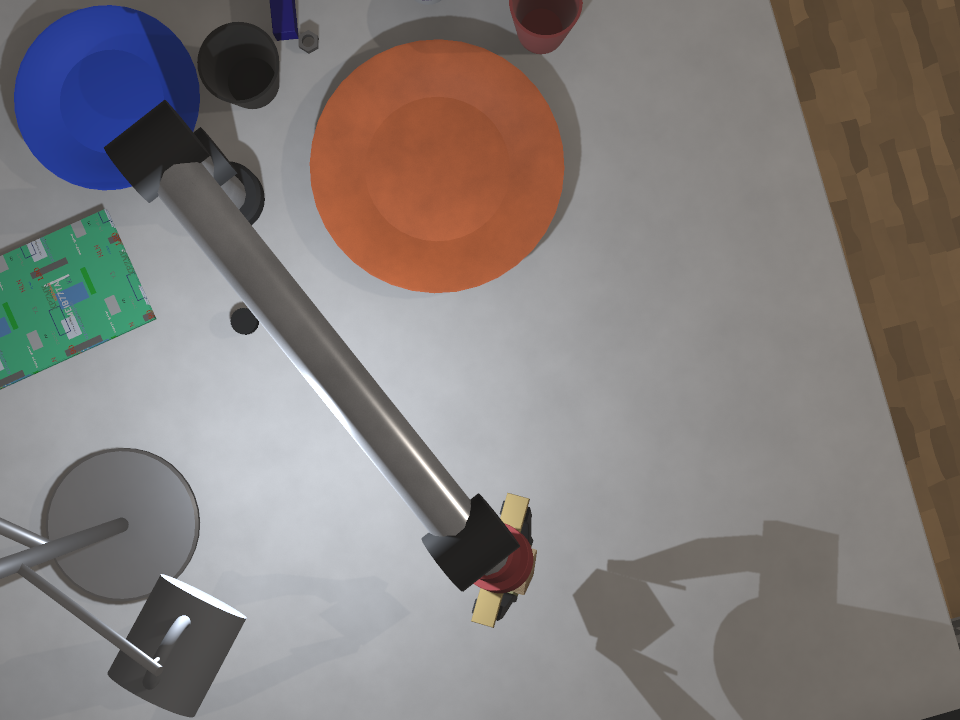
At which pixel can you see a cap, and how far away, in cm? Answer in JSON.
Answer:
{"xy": [244, 321], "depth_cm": 145.0}

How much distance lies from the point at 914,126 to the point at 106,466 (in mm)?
1312

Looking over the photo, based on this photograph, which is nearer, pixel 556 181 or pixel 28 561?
pixel 28 561

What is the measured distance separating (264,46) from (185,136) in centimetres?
41.5

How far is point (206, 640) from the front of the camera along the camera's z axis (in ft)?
3.663

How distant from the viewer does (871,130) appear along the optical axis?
84.15 inches

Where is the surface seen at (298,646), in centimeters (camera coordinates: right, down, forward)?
(-18.4, 29.0, 145.8)

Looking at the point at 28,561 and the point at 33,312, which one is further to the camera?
the point at 33,312

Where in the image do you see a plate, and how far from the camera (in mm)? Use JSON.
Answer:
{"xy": [99, 89], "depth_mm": 1468}

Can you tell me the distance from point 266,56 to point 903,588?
839 mm

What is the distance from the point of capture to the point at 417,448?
1085 millimetres

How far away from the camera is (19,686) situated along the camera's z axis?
57.37 inches

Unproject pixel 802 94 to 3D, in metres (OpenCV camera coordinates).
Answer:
(0.479, -0.394, 2.139)

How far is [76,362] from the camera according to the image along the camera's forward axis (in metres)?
1.465

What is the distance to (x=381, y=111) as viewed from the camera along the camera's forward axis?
1465 millimetres

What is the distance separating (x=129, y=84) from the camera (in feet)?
4.817

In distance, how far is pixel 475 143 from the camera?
1466 mm

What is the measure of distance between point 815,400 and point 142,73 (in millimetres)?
762
